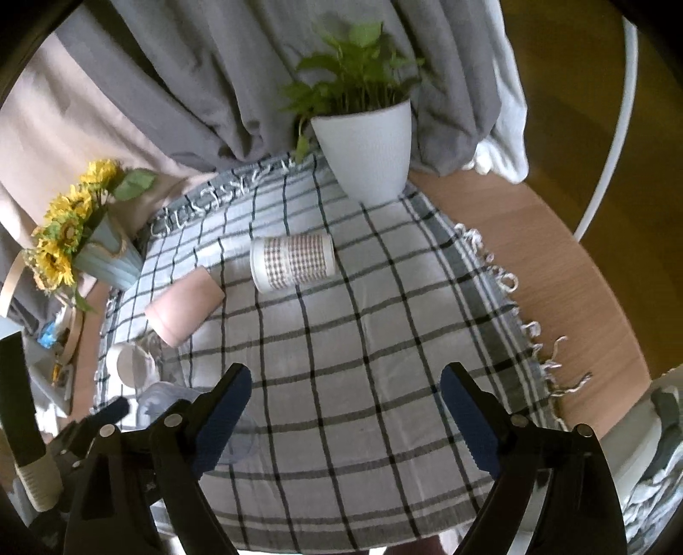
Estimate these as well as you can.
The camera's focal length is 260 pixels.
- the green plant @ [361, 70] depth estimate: 207 millimetres
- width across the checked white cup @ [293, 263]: 58 millimetres
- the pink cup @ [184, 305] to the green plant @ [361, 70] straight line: 352 millimetres
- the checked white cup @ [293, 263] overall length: 97 millimetres
